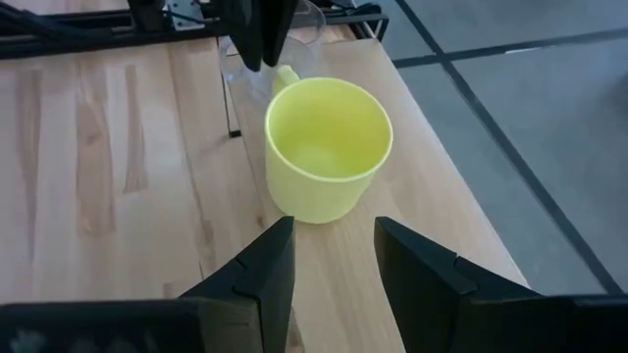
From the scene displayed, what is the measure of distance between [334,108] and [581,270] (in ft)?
5.682

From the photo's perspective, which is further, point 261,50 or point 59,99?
point 59,99

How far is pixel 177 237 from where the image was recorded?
15.61 inches

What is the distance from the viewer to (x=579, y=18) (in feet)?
8.122

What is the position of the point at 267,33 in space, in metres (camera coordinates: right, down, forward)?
(-0.029, -0.090, 0.204)

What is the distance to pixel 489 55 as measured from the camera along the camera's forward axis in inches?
82.09

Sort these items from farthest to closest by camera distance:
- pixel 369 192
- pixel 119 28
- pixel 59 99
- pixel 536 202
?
pixel 536 202
pixel 119 28
pixel 59 99
pixel 369 192

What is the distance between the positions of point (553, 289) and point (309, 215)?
1571 mm

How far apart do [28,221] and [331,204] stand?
39.0 centimetres

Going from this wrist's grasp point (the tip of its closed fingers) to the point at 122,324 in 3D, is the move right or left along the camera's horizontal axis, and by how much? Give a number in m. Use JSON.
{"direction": "left", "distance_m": 0.031}

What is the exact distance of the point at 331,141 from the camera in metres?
0.266

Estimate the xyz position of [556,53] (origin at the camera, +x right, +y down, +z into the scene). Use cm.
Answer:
(170.1, -84.3, 219.4)

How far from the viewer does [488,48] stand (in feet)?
6.977

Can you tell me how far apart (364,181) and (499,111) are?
1980 millimetres

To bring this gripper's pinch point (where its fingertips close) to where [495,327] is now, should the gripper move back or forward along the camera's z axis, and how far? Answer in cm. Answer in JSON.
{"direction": "back", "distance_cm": 5.7}

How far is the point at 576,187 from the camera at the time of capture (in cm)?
163.8

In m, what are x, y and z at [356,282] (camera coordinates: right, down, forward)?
(0.036, 0.086, 0.254)

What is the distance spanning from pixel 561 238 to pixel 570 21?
76.67 inches

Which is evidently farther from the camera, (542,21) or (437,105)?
(542,21)

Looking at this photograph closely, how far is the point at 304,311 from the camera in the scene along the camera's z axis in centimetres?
23.9

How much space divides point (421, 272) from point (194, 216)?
38.3 cm

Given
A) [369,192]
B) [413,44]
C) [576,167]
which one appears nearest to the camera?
[369,192]

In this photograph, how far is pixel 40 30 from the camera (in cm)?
47.5

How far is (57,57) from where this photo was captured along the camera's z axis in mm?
510

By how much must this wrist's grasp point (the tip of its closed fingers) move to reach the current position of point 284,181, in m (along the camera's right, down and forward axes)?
(-0.030, -0.014, 0.111)

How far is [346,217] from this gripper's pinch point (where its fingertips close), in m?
0.174

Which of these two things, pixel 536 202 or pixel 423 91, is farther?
pixel 423 91
